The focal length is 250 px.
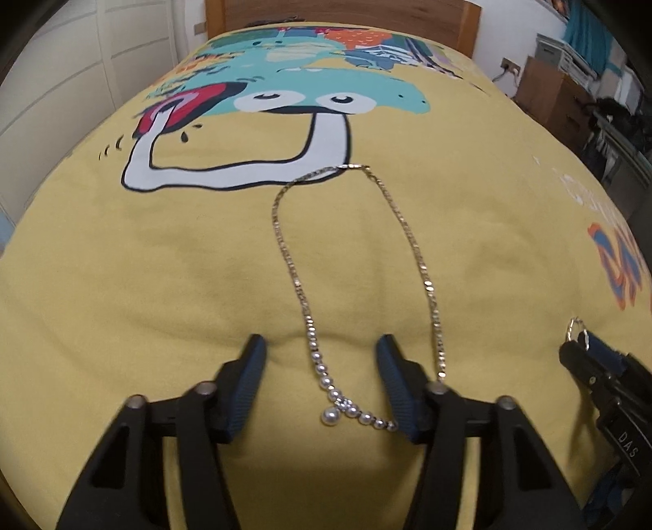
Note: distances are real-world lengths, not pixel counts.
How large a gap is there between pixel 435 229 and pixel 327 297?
79 mm

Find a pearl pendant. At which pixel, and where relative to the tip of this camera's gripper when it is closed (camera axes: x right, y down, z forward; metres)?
[330, 415], offset (0.003, 0.020, -0.044)

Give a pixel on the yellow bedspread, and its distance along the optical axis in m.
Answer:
(122, 306), 0.108 m

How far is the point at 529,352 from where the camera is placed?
9.7cm

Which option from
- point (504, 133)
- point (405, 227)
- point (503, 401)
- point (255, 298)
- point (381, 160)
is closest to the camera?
point (503, 401)

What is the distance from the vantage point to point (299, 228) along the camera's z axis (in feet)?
0.44

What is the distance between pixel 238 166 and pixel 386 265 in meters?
0.13

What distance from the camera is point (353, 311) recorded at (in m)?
0.11

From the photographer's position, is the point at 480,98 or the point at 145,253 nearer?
the point at 145,253

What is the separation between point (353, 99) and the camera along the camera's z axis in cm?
23.7

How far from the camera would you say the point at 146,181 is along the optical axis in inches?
6.53

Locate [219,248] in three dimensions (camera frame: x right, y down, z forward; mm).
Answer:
(-55, -14, 127)

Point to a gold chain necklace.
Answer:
(412, 244)

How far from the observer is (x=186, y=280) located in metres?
0.12

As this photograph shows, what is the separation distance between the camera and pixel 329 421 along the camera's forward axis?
86 mm

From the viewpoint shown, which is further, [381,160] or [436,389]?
[381,160]

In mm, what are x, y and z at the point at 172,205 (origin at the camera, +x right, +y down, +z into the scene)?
(-104, -48, 147)

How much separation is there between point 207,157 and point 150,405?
0.600 feet

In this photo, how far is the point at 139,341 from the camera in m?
0.10
